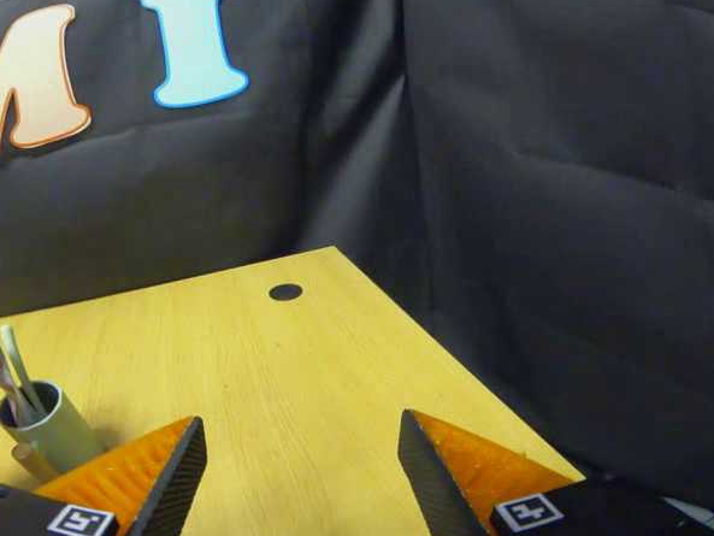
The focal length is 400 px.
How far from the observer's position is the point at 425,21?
2.011 ft

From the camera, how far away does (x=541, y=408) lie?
2.253 feet

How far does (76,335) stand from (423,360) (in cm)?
52.6

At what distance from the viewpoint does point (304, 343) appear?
48.4cm

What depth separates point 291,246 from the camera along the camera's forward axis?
30.77 inches

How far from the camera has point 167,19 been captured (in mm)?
506

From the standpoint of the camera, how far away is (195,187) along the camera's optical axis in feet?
2.105

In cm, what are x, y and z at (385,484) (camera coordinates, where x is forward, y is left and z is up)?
(28.3, -3.2, -20.9)

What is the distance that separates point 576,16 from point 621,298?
1.591 feet

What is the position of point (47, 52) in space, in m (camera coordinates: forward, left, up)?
(0.413, 0.533, 0.444)

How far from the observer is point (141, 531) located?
0.204 ft

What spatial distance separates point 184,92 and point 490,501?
735 millimetres

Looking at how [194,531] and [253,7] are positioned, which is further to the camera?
[253,7]

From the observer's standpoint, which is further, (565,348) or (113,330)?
(565,348)

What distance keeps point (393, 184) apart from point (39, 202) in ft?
2.320

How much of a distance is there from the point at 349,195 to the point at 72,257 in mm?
569

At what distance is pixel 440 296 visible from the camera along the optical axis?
88.4cm

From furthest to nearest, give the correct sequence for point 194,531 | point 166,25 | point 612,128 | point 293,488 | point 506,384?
point 506,384 → point 166,25 → point 612,128 → point 293,488 → point 194,531

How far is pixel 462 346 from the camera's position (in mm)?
862

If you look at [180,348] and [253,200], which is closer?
[180,348]

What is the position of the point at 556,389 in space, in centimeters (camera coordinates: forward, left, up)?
(64.5, -39.6, -26.4)

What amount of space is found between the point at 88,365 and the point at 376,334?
1.324 feet

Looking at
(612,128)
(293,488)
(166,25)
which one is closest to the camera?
(293,488)
